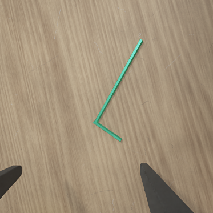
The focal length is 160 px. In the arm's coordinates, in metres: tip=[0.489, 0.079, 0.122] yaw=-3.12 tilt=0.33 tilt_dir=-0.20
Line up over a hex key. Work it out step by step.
Hex key: at (113, 91)
Going straight down, the gripper lands at: (97, 156)
Offset right in the image ≈ 0.018 m
Offset up in the image ≈ 0.060 m
Image right, in the arm's axes = (cos(yaw), sin(yaw)) = (cos(-3.12), sin(-3.12)) = (-1.000, -0.022)
Image up, in the arm's axes = (-sin(yaw), cos(yaw)) = (0.022, -1.000)
Move = offset right * image right + offset up * image up = 0.018 * (-1.000, -0.022) + 0.060 * (0.022, -1.000) = (-0.017, -0.060) m
Target = tip + move = (0.489, 0.079) + (-0.017, -0.060) = (0.472, 0.019) m
Length of the move = sqrt((-0.017)^2 + (-0.060)^2) = 0.062 m
Lined up before the move (within 0.02 m)? 0.062 >= 0.02, so no
